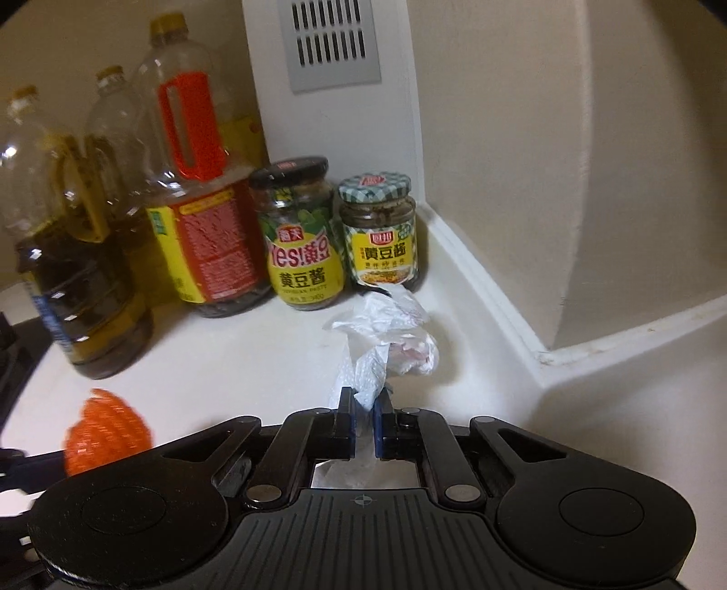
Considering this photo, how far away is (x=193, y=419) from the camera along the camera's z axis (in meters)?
0.210

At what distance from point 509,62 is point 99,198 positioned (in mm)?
313

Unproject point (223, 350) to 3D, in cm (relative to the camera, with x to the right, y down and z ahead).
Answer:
(-11.3, 3.3, 26.7)

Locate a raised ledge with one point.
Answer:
(591, 354)

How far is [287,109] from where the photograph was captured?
262 millimetres

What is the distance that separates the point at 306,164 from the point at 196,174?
0.293 feet

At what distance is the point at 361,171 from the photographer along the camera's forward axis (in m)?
0.303

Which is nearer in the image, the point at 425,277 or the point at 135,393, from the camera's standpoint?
the point at 135,393

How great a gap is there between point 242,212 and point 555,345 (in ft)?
0.824

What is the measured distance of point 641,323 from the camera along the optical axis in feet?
0.465

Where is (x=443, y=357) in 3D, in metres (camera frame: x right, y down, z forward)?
(0.058, 0.032, 0.229)

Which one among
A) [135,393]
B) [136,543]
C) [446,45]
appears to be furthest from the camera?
[135,393]

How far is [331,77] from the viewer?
249mm

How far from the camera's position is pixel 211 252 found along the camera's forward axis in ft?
0.871

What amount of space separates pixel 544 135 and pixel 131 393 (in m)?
0.329

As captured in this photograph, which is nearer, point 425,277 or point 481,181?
point 481,181

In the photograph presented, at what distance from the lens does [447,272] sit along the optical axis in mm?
253

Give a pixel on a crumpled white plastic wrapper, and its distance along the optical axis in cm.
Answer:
(386,345), 14.4 cm

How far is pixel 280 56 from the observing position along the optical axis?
0.232 meters
